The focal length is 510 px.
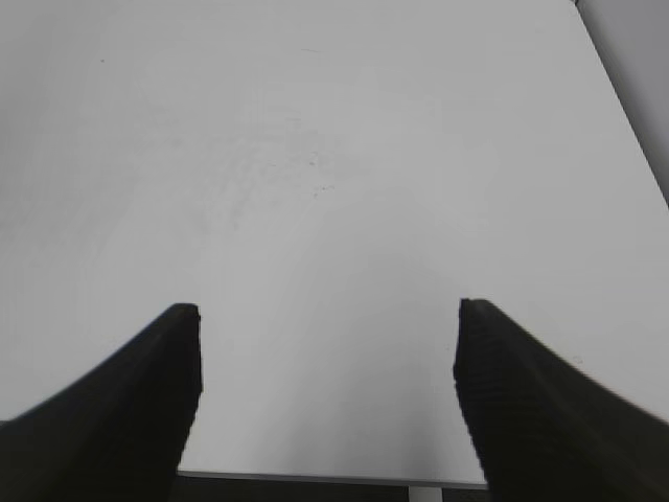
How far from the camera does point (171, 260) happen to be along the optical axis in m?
0.415

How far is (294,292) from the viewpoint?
1.318ft

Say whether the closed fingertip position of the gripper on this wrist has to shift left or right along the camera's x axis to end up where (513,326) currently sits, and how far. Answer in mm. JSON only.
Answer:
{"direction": "right", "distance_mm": 37}

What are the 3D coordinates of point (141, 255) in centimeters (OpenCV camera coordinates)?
(-15.8, 1.9, 41.8)

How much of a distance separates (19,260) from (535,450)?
0.435 meters

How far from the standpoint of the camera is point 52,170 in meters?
0.468

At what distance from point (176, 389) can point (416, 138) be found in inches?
17.26

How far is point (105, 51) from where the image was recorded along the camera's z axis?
0.575m

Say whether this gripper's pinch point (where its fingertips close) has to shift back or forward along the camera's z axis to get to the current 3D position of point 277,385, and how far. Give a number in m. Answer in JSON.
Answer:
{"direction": "forward", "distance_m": 0.237}

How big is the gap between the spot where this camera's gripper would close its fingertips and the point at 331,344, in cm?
26.2

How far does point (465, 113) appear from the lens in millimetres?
531

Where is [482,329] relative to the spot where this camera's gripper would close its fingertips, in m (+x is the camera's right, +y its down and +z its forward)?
(0.031, -0.006, -0.017)

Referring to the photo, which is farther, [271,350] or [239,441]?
[271,350]

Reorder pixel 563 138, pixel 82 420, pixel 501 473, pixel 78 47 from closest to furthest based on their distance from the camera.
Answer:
pixel 82 420
pixel 501 473
pixel 563 138
pixel 78 47

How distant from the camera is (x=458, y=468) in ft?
1.086

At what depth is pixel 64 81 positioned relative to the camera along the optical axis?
21.38 inches

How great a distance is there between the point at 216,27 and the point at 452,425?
50.4 centimetres

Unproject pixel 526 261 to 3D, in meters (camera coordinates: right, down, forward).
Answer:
(0.156, 0.025, 0.424)

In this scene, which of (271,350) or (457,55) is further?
(457,55)

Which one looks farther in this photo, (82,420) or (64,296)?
(64,296)

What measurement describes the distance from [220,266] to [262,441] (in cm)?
14.2

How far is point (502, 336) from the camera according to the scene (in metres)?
0.099

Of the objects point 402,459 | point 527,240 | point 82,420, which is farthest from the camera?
point 527,240

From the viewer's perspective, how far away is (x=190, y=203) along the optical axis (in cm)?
45.2

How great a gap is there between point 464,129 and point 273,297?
264mm

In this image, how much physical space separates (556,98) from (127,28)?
49.0 centimetres

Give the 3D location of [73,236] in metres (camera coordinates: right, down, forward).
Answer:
(-0.217, 0.004, 0.426)
